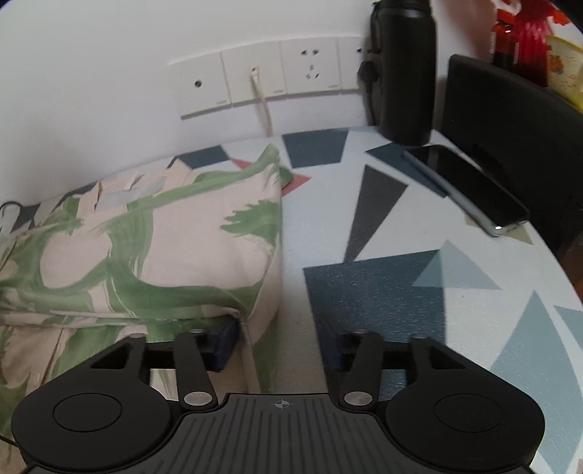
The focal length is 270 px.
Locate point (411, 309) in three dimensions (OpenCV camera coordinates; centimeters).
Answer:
(9.5, 4.0, 17.6)

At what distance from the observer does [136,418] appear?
0.046m

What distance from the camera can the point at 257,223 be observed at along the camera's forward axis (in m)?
0.218

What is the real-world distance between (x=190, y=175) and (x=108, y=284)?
0.189 metres

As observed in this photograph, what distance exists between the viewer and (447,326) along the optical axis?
160 mm

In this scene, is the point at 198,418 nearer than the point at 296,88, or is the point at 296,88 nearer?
the point at 198,418

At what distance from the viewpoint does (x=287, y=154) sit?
0.354 m

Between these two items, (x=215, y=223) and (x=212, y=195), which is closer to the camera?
(x=215, y=223)

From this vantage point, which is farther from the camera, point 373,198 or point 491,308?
point 373,198

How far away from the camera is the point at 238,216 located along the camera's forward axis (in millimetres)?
229

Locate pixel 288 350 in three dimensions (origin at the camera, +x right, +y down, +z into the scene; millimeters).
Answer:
(6, 62, 170)

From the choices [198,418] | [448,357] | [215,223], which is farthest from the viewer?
[215,223]

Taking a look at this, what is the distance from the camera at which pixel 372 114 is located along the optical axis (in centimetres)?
39.2

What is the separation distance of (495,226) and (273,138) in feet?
1.100

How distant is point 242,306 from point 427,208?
0.207m

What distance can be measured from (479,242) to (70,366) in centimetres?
37.9

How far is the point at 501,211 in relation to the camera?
0.689 feet

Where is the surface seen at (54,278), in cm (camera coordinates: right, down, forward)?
(-25.6, 2.7, 23.4)

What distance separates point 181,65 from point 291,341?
0.400 meters

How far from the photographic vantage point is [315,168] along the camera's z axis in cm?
31.7

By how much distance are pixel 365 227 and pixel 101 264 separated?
25.4cm

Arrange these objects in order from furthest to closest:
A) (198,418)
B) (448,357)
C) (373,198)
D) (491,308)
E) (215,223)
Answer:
(373,198) > (215,223) > (491,308) > (448,357) > (198,418)

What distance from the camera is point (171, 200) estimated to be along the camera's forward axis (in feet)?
0.928
